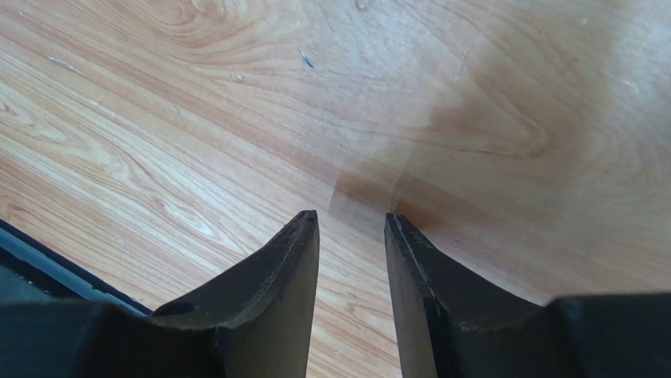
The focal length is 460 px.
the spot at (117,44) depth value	6.6 in
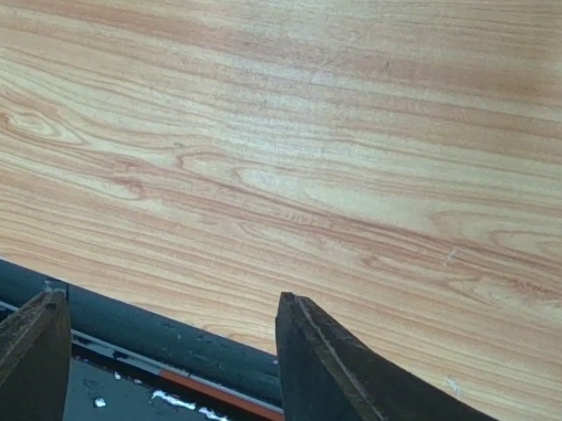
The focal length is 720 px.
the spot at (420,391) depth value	3.7 in
